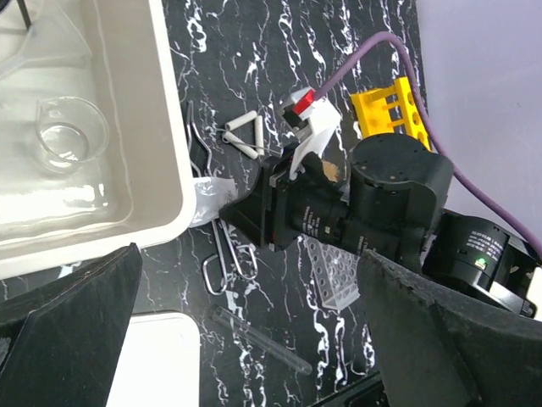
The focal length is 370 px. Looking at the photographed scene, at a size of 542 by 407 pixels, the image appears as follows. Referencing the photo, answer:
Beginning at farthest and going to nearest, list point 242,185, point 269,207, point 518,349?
point 242,185, point 269,207, point 518,349

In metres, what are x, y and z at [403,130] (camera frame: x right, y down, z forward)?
(0.254, -0.141, 0.718)

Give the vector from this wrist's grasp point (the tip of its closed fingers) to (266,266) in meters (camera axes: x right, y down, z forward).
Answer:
(0.003, 0.067, 0.350)

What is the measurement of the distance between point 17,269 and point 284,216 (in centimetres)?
22.2

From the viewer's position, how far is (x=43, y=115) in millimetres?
345

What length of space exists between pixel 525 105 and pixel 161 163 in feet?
2.283

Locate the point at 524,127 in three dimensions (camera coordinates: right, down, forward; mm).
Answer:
(465, -139, 691)

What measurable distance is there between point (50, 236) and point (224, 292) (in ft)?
0.694

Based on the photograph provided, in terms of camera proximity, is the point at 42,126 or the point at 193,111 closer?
the point at 42,126

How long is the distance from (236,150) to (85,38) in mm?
212

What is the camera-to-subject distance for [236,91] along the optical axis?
0.492 metres

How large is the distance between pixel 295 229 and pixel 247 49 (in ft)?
0.928

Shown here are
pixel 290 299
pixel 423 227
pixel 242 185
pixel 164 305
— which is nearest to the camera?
pixel 423 227

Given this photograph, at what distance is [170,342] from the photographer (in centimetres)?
39.8

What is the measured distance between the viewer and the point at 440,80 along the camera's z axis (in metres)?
0.799

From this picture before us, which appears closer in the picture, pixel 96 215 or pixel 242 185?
pixel 96 215

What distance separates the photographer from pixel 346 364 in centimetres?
58.3

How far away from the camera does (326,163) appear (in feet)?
1.830

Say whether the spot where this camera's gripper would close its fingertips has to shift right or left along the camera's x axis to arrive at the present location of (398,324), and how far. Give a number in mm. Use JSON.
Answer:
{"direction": "right", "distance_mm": 47}

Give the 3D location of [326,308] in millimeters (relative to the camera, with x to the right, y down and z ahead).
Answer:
(84, 160, 564)

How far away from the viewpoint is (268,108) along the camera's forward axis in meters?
0.523

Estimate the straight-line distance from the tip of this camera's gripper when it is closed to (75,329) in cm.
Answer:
7.1

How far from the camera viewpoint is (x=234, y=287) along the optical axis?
1.527ft

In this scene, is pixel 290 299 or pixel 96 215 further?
pixel 290 299

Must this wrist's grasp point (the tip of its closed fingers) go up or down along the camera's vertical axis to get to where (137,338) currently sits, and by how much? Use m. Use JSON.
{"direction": "down", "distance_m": 0.123}

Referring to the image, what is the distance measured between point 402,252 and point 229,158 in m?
0.256

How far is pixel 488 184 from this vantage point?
29.29 inches
